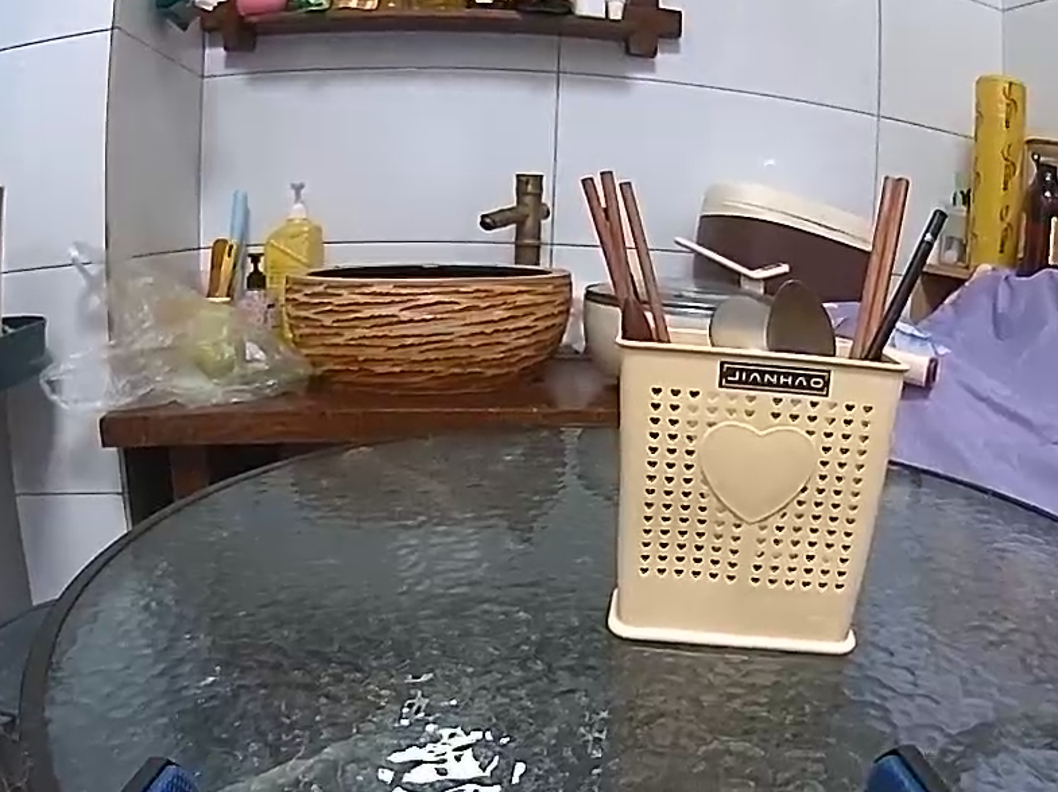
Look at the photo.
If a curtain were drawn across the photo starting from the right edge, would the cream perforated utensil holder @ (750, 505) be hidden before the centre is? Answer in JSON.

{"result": "yes"}

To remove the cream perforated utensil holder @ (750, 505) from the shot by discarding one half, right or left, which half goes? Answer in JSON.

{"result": "right"}

